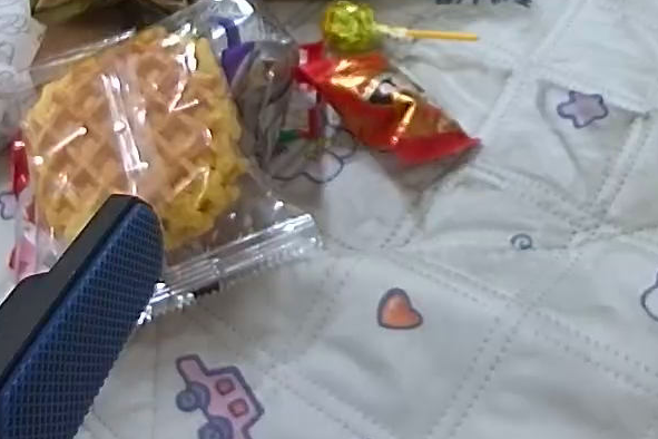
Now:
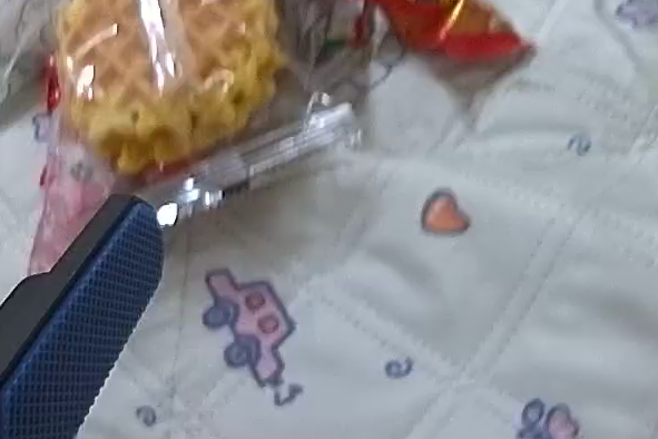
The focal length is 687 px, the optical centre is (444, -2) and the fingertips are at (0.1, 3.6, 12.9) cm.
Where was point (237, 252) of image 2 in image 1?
[205, 340]
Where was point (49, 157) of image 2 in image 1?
[18, 241]
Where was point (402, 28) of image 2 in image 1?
[354, 126]
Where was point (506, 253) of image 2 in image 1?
[455, 348]
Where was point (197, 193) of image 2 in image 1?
[169, 294]
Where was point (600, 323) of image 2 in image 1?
[543, 411]
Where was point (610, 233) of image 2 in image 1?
[551, 332]
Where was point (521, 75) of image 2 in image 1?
[467, 172]
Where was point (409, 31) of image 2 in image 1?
[361, 130]
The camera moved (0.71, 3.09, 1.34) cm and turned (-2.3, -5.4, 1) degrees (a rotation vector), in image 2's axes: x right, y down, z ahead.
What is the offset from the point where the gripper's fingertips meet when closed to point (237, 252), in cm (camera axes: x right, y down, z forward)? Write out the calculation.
In image 1: (205, 340)
Lens distortion: too large to triangulate
Depth by eye ≈ 22.3 cm
Right of the camera ≈ -7.3 cm
Down from the camera ≈ 9.0 cm
From the fingertips = (right, down, depth) - fingertips = (-7.3, 9.0, 22.3) - (0.1, 3.6, 12.9) = (-7.4, 5.4, 9.4) cm
Would the fingertips close on that exact spot? no
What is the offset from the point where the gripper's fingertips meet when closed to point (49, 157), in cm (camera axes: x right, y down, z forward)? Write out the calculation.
In image 1: (18, 241)
Lens distortion: too large to triangulate
Depth by eye ≈ 24.3 cm
Right of the camera ≈ -16.2 cm
Down from the camera ≈ 6.5 cm
From the fingertips = (right, down, depth) - fingertips = (-16.2, 6.5, 24.3) - (0.1, 3.6, 12.9) = (-16.3, 2.9, 11.4) cm
Would the fingertips close on that exact spot? no
